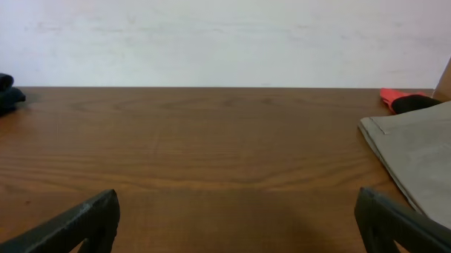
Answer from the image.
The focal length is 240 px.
(1) remaining TCP advance to the khaki fabric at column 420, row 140? A rough figure will do.
Solution: 268 millimeters
(2) how far sideways is the khaki fabric from the tool tip
A rough figure will do.
Solution: 298 millimeters to the right
